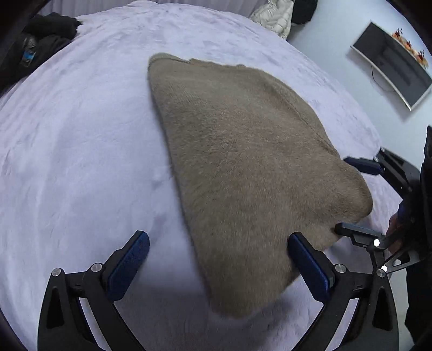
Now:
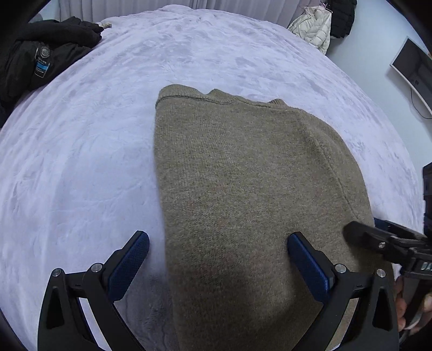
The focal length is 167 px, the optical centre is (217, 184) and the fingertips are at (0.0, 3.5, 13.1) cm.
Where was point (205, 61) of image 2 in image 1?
[177, 43]
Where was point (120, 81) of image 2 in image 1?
[108, 58]
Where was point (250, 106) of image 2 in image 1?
[221, 68]
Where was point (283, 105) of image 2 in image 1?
[246, 67]
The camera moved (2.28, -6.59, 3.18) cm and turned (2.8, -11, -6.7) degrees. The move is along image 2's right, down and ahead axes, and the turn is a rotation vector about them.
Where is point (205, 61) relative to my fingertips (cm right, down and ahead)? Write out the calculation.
Same point in image 1: (177, 43)
Lens distortion: too large to triangulate
Depth by eye ≈ 23.3 cm
Right of the camera ≈ -2.1 cm
Down from the camera ≈ -21.4 cm
Offset = (right, down, depth) − fingertips = (-2.1, -21.4, 23.3) − (0.0, 3.5, 13.1) = (-2.1, -24.9, 10.2) cm
Is that point where the fingertips would close? no
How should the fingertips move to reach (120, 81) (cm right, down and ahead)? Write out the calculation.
Same point in image 1: (108, 58)
Lens distortion: too large to triangulate
Depth by eye ≈ 17.9 cm
Right of the camera ≈ -14.3 cm
Down from the camera ≈ -15.1 cm
Offset = (right, down, depth) − fingertips = (-14.3, -15.1, 17.9) − (0.0, 3.5, 13.1) = (-14.3, -18.6, 4.8) cm
Is that point where the fingertips would close? no
